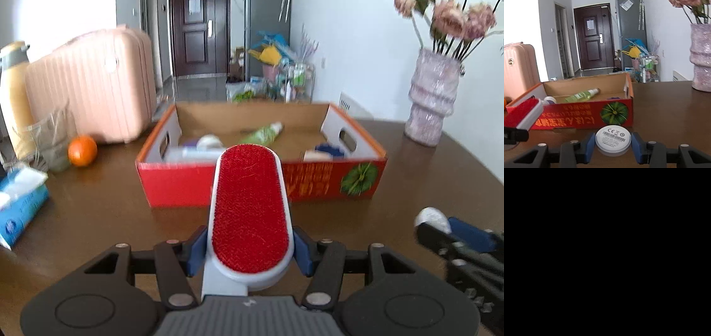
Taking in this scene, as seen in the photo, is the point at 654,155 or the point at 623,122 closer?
the point at 654,155

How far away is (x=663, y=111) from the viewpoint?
1.191ft

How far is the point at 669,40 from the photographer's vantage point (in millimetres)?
1453

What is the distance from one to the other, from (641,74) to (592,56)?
9.781 feet

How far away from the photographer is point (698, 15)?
381mm

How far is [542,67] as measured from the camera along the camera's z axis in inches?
106.98

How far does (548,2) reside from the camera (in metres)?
2.76

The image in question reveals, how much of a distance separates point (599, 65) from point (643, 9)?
256.8 cm

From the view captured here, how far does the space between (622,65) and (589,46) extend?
6.485ft

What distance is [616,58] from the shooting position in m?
4.32

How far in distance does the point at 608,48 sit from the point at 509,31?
3002 mm

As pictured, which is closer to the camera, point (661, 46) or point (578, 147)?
point (578, 147)

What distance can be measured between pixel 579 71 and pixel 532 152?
4.87 metres

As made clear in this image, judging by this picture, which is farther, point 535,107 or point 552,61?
point 552,61

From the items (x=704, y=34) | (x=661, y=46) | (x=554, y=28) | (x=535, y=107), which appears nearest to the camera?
(x=535, y=107)

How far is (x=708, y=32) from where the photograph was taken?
0.38 metres

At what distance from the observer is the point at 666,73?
1.68m

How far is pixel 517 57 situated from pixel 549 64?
8.411 ft

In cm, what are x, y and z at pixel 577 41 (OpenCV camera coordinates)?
(-99.2, -139.1, 468.4)

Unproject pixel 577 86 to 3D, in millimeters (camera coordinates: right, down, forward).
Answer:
(-107, 8, 532)

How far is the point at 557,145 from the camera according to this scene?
276mm

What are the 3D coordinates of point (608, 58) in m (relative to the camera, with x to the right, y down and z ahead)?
(0.022, -0.821, 4.777)

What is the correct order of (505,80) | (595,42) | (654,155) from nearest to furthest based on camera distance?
(654,155)
(505,80)
(595,42)
